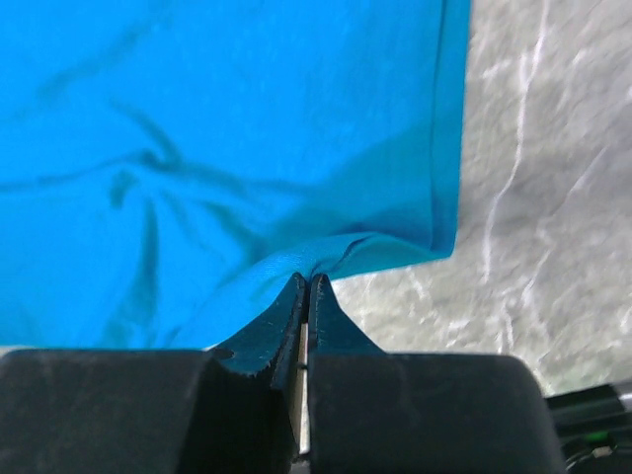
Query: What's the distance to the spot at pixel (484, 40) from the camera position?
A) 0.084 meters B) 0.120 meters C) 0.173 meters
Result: C
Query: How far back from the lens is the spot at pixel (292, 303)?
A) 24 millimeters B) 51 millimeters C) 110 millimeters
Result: C
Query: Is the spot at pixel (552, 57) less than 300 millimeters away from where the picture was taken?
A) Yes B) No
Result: A
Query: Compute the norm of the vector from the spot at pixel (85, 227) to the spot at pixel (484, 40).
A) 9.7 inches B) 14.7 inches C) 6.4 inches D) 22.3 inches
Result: A
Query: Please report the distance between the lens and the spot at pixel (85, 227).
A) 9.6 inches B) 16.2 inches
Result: A
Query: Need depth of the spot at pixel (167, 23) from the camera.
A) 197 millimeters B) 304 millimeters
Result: A
